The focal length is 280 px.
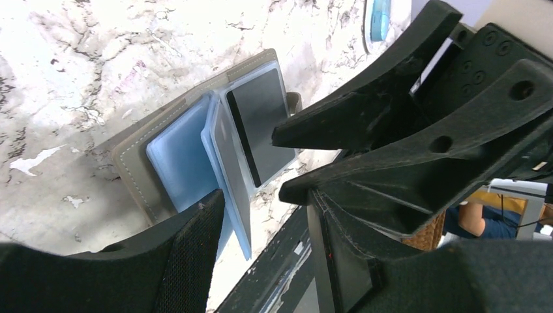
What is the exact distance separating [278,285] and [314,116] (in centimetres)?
21.5

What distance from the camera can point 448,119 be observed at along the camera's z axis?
12.4 cm

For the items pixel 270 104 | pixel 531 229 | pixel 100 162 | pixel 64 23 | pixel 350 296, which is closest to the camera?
pixel 350 296

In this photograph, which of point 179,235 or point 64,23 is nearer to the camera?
point 179,235

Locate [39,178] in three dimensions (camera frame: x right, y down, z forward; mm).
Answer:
(-107, 8, 125)

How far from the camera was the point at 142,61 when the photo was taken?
0.499 ft

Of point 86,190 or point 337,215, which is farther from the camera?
point 86,190

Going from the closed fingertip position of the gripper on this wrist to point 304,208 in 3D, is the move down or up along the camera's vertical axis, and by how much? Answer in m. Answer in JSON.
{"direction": "down", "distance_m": 0.038}

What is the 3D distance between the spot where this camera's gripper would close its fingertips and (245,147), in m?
0.075

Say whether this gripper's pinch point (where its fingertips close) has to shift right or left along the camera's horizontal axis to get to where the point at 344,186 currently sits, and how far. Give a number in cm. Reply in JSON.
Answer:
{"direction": "right", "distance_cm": 4.2}

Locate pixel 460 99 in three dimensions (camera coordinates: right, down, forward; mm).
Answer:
(96, -32, 148)

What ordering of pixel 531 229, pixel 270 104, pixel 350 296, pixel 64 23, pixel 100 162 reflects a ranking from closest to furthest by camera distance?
pixel 350 296, pixel 64 23, pixel 100 162, pixel 270 104, pixel 531 229

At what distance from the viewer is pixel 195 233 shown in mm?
96

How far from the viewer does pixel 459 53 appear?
15.4 cm

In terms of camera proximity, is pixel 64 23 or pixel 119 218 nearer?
pixel 64 23

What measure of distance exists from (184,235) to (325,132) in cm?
12.2

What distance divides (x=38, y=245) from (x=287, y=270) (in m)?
0.241

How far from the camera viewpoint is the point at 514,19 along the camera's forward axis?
134 millimetres

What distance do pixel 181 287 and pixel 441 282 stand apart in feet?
0.232

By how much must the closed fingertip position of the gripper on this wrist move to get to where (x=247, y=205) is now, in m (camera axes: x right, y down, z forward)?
(-0.015, 0.013, 0.045)

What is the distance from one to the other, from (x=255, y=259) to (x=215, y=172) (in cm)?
15.3

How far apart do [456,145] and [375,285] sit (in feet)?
0.304

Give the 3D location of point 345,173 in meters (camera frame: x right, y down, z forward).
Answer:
(0.033, 0.006, 0.139)

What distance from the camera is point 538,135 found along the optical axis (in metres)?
0.112

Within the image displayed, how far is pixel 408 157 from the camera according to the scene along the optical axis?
0.129 meters

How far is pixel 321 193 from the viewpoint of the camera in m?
0.132

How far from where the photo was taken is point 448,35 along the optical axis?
0.503ft
